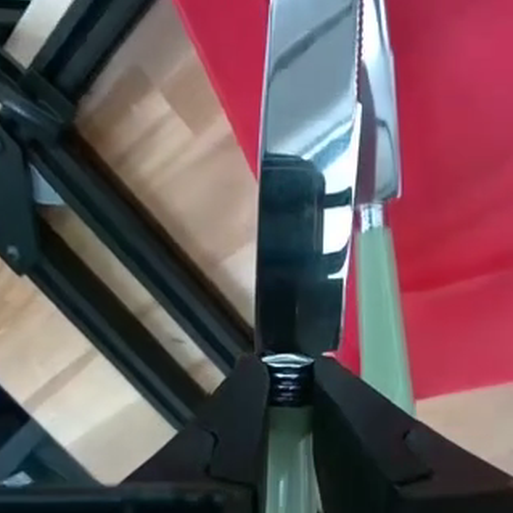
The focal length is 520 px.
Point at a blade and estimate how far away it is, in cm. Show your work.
Location: (309, 103)
Endpoints: (261, 172), (356, 175)
Size in pixels = √((356 - 261)² + (175 - 172)²) = 95 px
Actual size ≈ 1.8 cm
Distance from the camera = focal length · actual size / size in pixels = 520 · 1.8 / 95 = 9.9 cm
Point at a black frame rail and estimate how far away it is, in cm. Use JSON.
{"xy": [28, 150], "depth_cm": 24.5}
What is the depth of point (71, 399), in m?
0.346
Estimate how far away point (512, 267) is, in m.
0.222
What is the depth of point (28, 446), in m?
1.272
